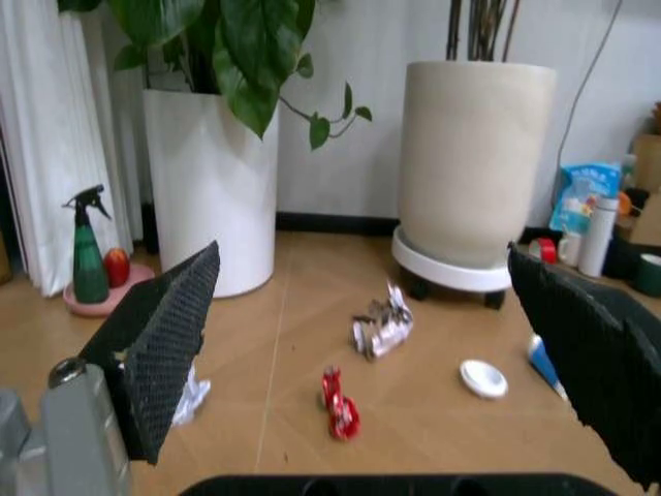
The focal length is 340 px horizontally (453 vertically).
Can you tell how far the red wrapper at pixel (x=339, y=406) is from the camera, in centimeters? roughly 60.3 cm
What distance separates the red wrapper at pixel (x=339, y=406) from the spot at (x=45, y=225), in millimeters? roughly 847 mm
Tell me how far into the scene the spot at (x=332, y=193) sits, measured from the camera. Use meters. roughly 1.422 m
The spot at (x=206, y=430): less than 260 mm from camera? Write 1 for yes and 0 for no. 0
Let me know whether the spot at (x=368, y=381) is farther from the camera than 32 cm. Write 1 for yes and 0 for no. 1
